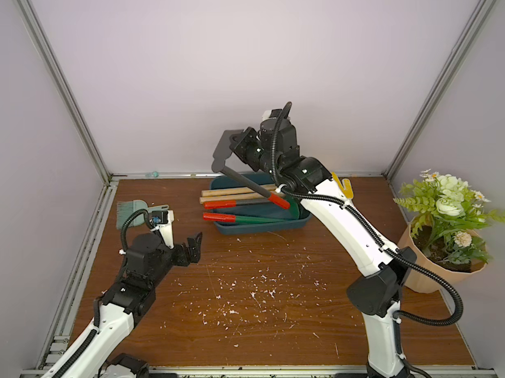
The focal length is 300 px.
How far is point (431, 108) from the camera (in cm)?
98.6
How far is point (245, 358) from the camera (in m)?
0.800
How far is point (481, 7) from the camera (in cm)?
77.5
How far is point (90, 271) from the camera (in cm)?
97.7
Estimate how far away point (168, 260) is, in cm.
68.6
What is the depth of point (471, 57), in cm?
84.7
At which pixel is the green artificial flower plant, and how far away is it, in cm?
(447, 216), 73.3 cm
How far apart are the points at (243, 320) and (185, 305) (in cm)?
18.1
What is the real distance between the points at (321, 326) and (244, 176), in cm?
48.3
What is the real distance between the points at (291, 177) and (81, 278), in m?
0.799
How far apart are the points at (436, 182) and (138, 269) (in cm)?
76.0
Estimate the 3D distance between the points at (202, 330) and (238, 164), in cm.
48.9
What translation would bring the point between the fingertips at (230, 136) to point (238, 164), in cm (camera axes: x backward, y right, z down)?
3.7, 1.9, 7.4
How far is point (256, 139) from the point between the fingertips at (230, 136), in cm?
10.7
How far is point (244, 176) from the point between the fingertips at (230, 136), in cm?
12.4
